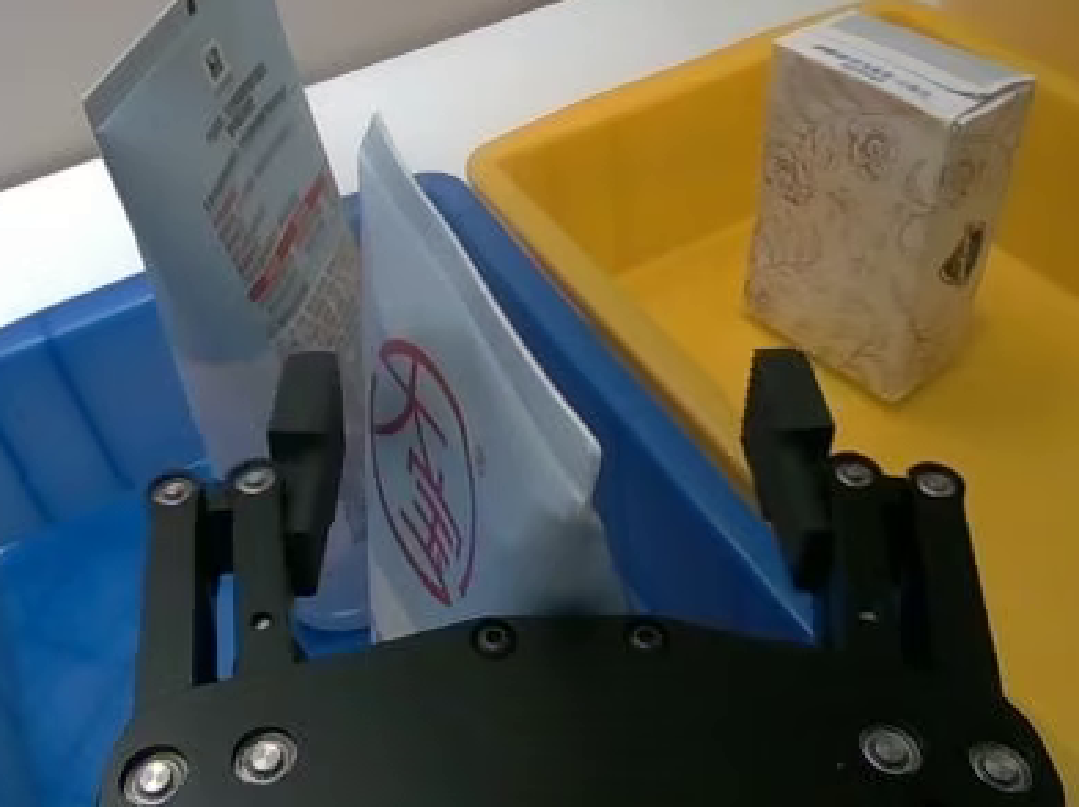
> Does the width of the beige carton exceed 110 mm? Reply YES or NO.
NO
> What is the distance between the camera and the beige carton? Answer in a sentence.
The beige carton appears at a camera distance of 263 mm.
